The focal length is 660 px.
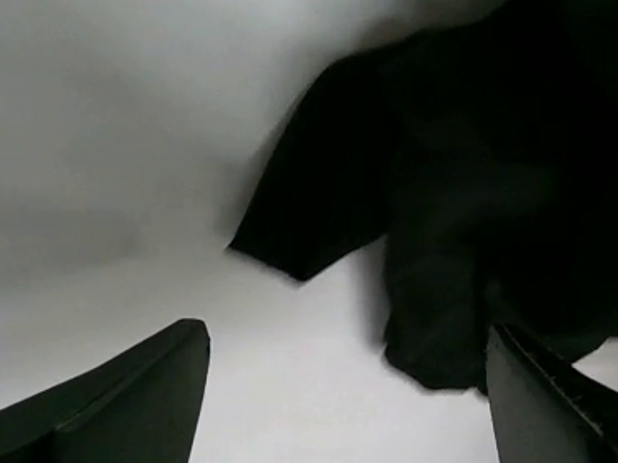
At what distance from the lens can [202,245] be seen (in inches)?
7.04

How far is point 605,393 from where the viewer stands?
0.096m

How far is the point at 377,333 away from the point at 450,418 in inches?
4.09

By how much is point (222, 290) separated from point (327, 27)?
0.273ft

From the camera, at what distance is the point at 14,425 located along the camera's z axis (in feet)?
0.292

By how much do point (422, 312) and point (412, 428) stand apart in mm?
127

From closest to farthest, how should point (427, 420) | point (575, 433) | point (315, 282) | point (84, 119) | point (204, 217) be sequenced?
point (575, 433)
point (84, 119)
point (204, 217)
point (315, 282)
point (427, 420)

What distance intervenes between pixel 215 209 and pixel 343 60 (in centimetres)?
5.0

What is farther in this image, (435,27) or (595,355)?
(595,355)

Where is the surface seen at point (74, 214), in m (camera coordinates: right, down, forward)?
(-0.054, -0.004, 0.158)

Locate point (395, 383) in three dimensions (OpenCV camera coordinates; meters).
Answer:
(0.037, 0.064, 0.270)

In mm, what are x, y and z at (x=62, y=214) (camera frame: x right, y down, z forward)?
(-57, -4, 157)

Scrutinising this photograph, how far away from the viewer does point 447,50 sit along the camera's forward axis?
0.505 ft

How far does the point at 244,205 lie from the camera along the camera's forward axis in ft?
0.572

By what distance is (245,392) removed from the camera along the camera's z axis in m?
0.234

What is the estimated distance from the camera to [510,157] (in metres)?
0.154

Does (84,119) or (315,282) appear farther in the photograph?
(315,282)

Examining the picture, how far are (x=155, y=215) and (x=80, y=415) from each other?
80mm

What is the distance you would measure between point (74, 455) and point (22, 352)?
10.5cm

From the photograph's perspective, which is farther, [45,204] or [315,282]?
[315,282]

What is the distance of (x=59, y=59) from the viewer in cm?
13.2

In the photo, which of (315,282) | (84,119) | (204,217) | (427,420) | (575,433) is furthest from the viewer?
(427,420)

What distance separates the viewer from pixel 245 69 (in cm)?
14.8
